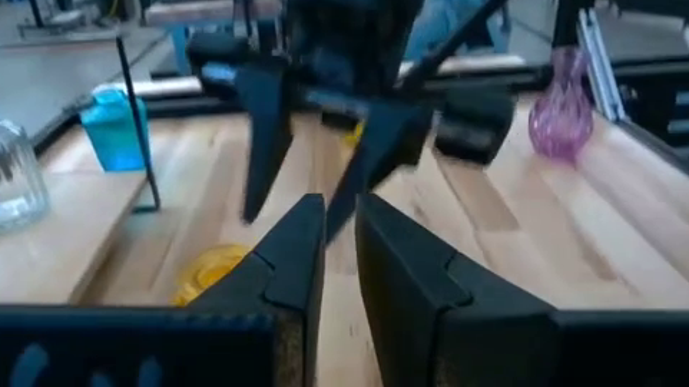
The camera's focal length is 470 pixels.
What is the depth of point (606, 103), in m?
0.573
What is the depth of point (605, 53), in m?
0.588
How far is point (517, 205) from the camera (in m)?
0.427
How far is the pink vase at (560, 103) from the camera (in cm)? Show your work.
Actual size ≈ 11.6 cm
Edge pixels: (560, 48), (560, 159)
Size in pixels = 159 - 48 = 111 px
Distance from the camera = focal length * actual size / size in pixels = 470 * 11.6 / 111 = 49.1 cm
